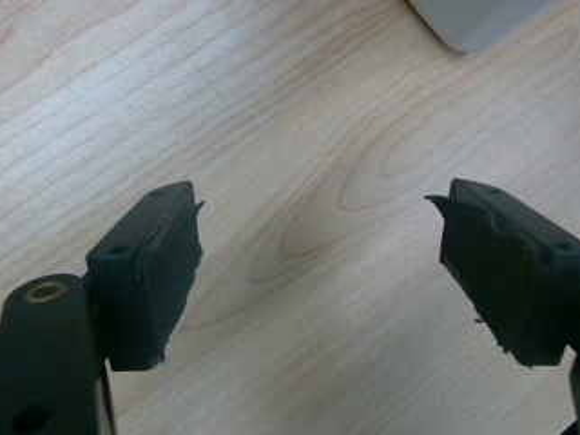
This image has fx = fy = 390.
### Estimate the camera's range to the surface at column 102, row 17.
The camera is 6.0 inches from the surface at column 102, row 17.

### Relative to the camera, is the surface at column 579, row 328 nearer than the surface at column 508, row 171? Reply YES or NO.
YES

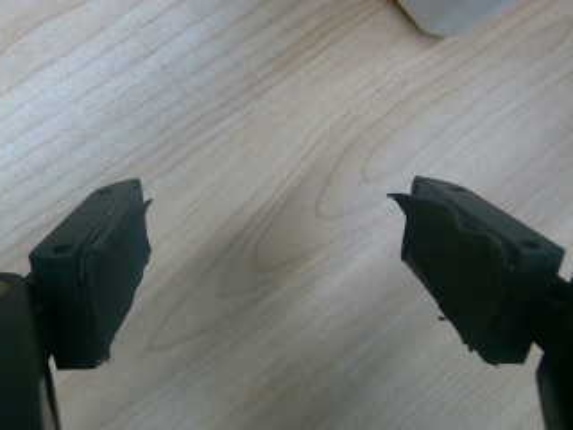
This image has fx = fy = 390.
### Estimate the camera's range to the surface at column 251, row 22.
The camera is 5.7 inches from the surface at column 251, row 22.

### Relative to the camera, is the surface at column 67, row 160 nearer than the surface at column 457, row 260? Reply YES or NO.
NO

